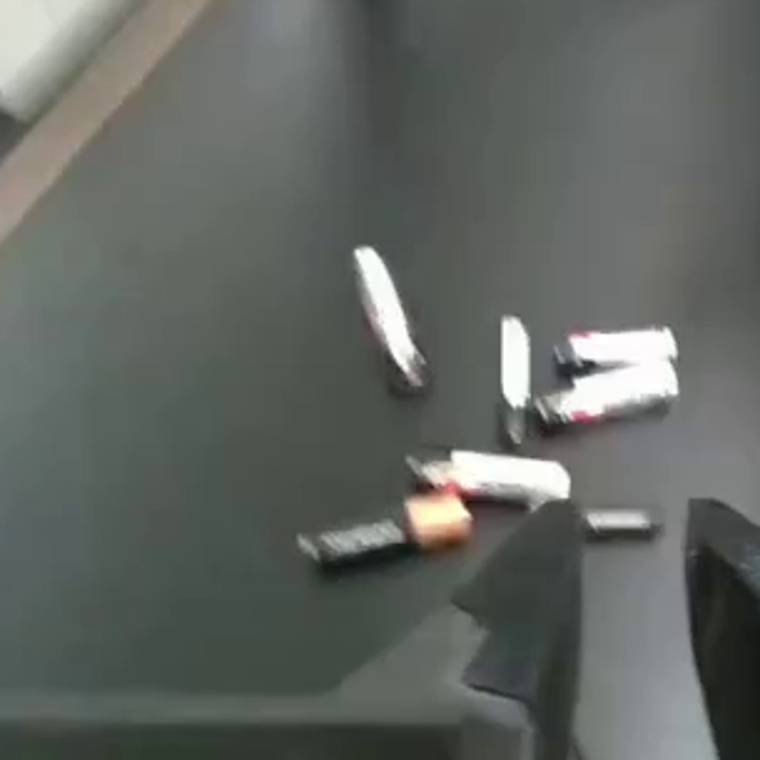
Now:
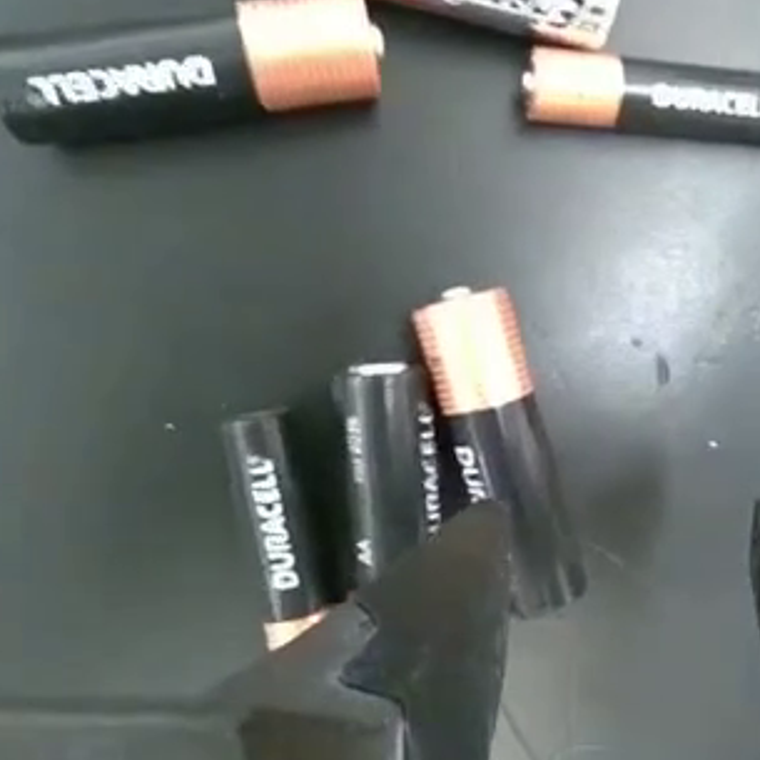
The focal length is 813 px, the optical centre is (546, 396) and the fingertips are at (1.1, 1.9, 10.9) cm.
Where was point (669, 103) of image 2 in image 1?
[598, 525]
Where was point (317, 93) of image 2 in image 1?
[442, 538]
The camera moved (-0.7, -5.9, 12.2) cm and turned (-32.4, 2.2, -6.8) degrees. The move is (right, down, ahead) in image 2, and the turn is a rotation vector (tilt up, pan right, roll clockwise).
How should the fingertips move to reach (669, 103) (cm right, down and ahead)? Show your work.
Match in image 1: (598, 525)
Lens distortion: small
Corrected for the turn = (598, 525) rotated by (32.4, -2.2, 6.8) degrees = (581, 50)
Shift in x = 581 - 669 = -88 px
Pixels from centre = 581 - 546 = 35 px
Depth = (focal length × move right - pixels from centre × move ahead) / shift = (813 × (-0.7) - 35 × 12.2) / (-88) = (-569.1 - 427) / (-88) = -996.1 / (-88) = 11.3 cm
Right of the camera = (x - centre x) × depth / focal length = (669 - 546) × 11.3 / 813 = 1.7 cm
Down from the camera = (y - centre y) × depth / focal length = (103 - 396) × 11.3 / 813 = -4.1 cm
From the fingertips = (right, down, depth) - fingertips = (1.7, -4.1, 11.3) - (1.1, 1.9, 10.9) = (0.6, -6.0, 0.4) cm
If I closed now, would that point be between the fingertips? no
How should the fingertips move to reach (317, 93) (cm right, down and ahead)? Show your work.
Match in image 1: (442, 538)
Lens distortion: small
Corrected for the turn = (442, 538) rotated by (32.4, -2.2, 6.8) degrees = (413, 43)
Shift in x = 413 - 317 = 96 px
Pixels from centre = 413 - 546 = -133 px
Depth = (focal length × move right - pixels from centre × move ahead) / shift = (813 × (-0.7) - (-133) × 12.2) / 96 = (-569.1 - (-1622.6)) / 96 = 1053.5 / 96 = 11.0 cm
Right of the camera = (x - centre x) × depth / focal length = (317 - 546) × 11.0 / 813 = -3.1 cm
Down from the camera = (y - centre y) × depth / focal length = (93 - 396) × 11.0 / 813 = -4.1 cm
From the fingertips = (right, down, depth) - fingertips = (-3.1, -4.1, 11.0) - (1.1, 1.9, 10.9) = (-4.2, -6.0, 0.1) cm
If I closed now, would that point be between the fingertips? no
